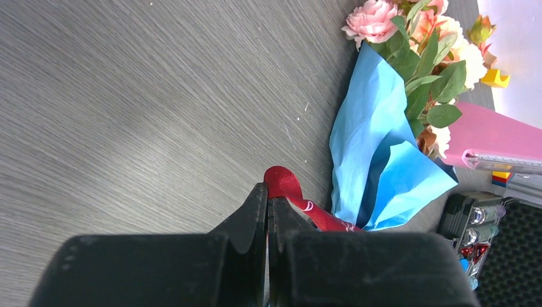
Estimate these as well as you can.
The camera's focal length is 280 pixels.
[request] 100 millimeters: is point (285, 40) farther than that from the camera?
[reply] yes
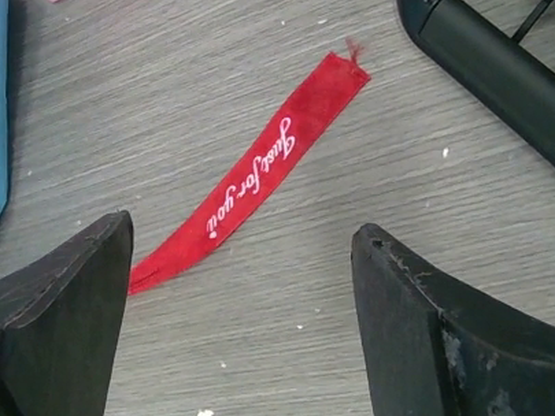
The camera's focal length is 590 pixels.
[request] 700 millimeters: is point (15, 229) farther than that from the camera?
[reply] no
